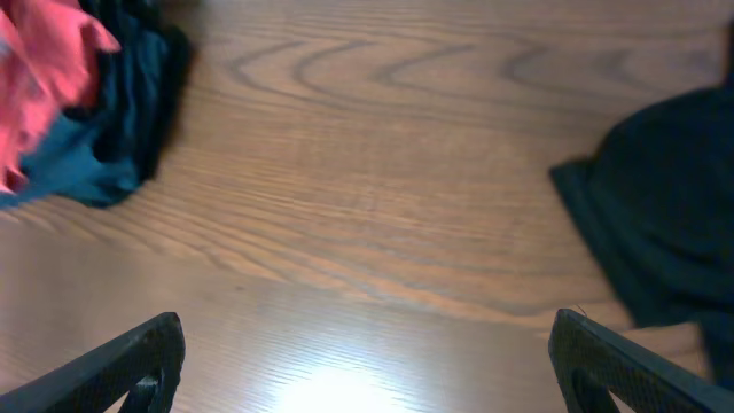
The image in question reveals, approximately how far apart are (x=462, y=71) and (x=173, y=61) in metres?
0.355

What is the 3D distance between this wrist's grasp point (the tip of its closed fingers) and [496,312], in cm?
28.6

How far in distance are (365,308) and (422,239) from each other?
0.295 feet

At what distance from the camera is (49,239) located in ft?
1.609

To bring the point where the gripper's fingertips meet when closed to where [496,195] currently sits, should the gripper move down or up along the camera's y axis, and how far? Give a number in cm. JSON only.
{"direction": "up", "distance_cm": 4.4}

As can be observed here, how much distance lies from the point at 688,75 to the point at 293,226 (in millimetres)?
416

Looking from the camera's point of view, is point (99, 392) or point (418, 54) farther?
point (418, 54)

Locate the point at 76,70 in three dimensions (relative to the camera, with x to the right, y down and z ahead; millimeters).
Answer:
(-292, -137, 374)

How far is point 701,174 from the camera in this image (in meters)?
0.316

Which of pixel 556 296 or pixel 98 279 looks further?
pixel 98 279

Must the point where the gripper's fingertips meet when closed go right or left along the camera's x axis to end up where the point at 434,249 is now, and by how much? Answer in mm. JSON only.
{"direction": "right", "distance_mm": 70}

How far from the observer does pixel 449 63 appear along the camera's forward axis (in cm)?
40.8

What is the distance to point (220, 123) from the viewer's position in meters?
0.464

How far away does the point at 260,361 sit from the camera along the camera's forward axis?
387 mm

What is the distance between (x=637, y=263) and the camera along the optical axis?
31.1cm

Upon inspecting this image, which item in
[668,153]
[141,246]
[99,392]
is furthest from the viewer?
[141,246]

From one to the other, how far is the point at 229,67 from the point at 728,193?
0.534 meters

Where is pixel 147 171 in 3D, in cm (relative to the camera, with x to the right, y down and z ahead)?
(-27.2, -4.2, 46.5)

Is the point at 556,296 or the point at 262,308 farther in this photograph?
the point at 262,308

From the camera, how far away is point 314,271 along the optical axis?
15.53 inches

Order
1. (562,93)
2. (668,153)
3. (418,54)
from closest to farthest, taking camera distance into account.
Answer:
(668,153) < (562,93) < (418,54)

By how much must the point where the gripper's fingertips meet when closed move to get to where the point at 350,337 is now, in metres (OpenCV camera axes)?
(-0.013, 0.098, 0.276)

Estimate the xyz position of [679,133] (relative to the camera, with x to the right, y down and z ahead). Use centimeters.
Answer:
(28.3, -6.4, 32.9)

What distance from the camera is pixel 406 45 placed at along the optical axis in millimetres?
425

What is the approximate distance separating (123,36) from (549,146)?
0.474 meters

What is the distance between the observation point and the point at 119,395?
7.2 cm

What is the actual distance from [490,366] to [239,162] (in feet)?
1.140
